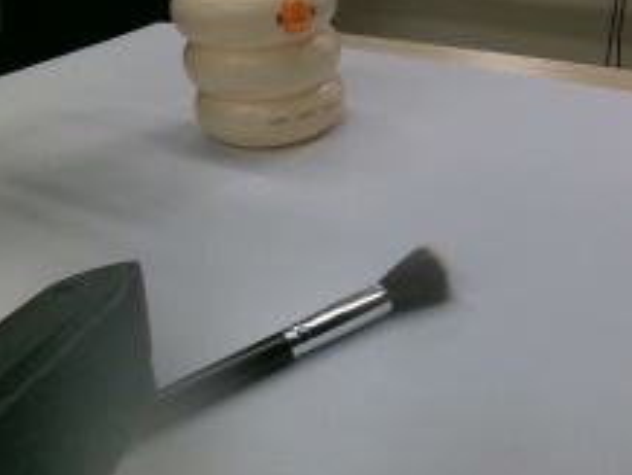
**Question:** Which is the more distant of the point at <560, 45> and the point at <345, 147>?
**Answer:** the point at <560, 45>

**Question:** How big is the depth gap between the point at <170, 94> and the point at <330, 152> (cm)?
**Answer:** approx. 13.1 centimeters

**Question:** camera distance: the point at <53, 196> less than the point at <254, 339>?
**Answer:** no

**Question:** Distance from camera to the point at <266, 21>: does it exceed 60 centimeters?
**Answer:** no

